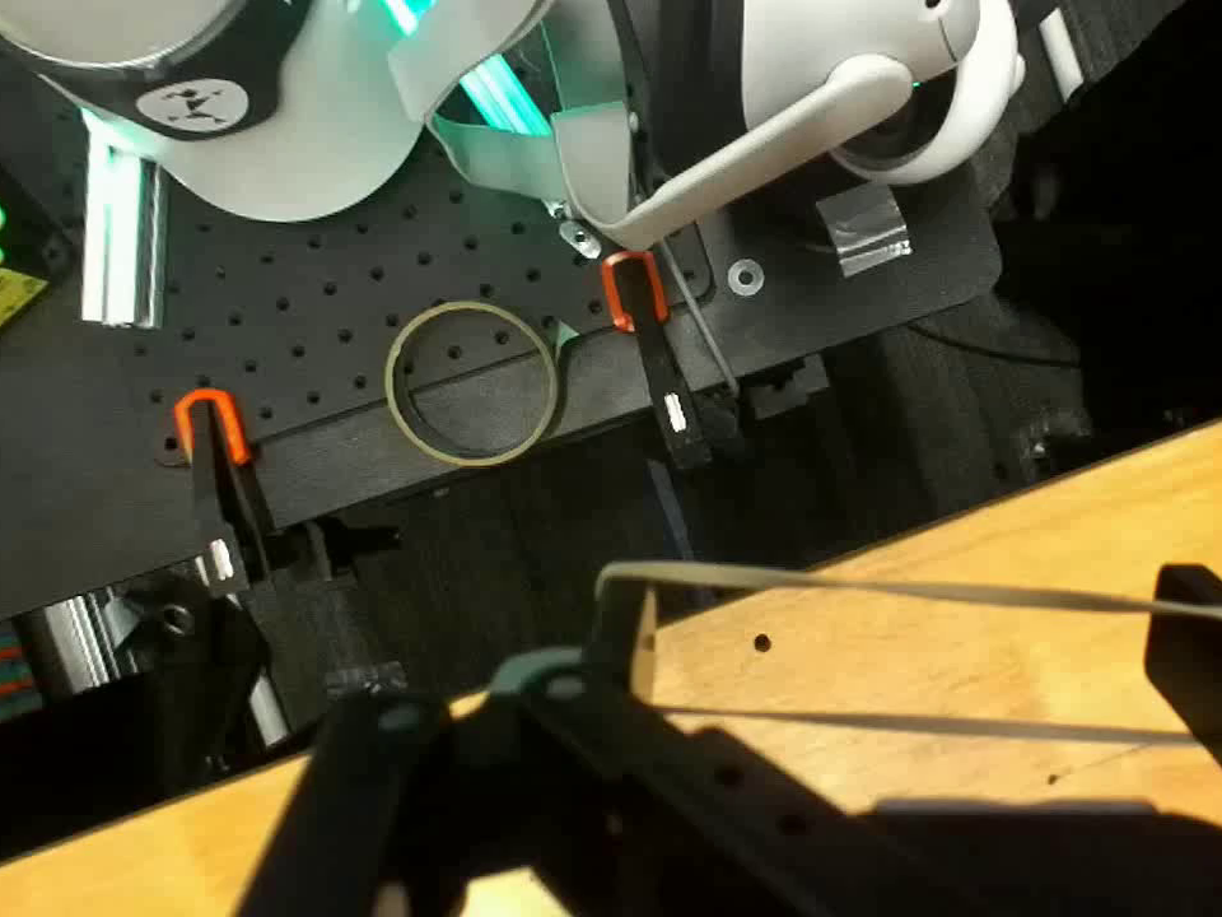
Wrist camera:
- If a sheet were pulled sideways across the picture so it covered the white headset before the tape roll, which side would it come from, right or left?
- Right
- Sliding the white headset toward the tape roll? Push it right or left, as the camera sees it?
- Left
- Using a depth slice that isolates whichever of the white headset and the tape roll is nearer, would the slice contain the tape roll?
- No
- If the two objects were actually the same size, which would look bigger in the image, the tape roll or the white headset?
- The white headset
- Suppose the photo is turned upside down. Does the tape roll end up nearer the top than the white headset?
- Yes
